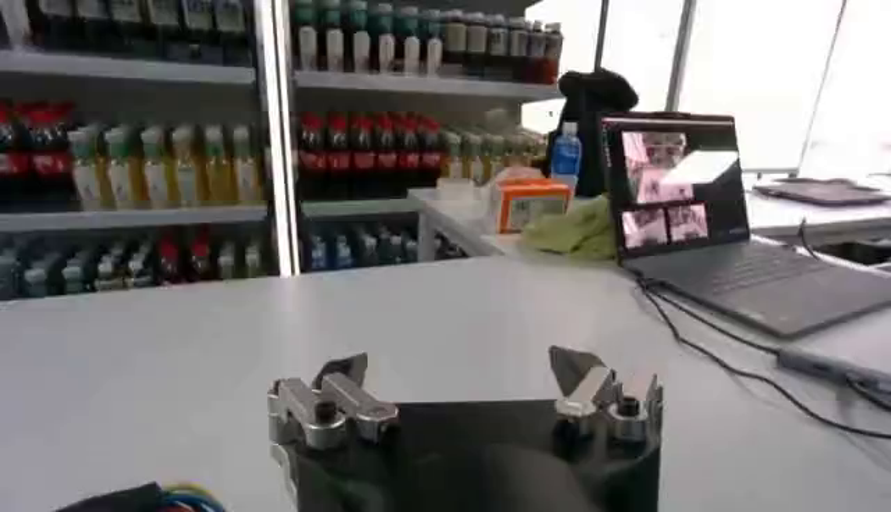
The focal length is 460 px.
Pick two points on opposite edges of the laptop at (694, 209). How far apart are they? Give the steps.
Actual span ≈ 40.7 cm
Edge pixels: (604, 117), (812, 330)
Apparent span = sqrt((812 - 604)^2 + (330 - 117)^2) = 298 px
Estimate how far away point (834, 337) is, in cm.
52.0
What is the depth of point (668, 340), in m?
0.505
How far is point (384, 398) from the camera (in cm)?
38.3
